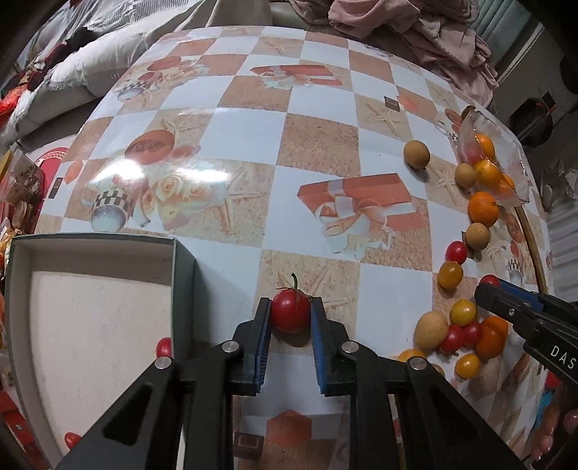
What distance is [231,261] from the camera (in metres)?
0.137

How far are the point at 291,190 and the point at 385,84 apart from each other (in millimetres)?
223

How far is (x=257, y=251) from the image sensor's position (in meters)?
0.140

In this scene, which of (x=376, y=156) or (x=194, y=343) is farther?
(x=376, y=156)

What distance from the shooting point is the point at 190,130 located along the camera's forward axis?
16.0 cm

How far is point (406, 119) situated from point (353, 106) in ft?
0.221

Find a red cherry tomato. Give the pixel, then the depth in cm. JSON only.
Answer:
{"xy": [291, 315], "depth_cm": 11.2}

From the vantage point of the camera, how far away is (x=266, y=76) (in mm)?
190

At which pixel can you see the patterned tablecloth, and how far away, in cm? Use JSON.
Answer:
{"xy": [253, 145], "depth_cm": 16.1}

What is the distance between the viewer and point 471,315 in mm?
127

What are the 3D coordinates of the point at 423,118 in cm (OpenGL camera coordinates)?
(16.3, 15.9, -20.6)

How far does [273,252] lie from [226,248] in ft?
0.099

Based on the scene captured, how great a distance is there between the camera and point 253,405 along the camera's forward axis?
113 millimetres

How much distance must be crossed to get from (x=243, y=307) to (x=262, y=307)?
2.5 cm

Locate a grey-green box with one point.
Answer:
(94,240)

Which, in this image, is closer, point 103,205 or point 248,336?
point 248,336

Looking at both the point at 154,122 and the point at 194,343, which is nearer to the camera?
the point at 194,343

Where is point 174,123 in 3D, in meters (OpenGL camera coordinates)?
(-0.107, 0.113, -0.161)

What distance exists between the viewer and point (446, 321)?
11.9cm

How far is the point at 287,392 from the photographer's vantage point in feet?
0.389
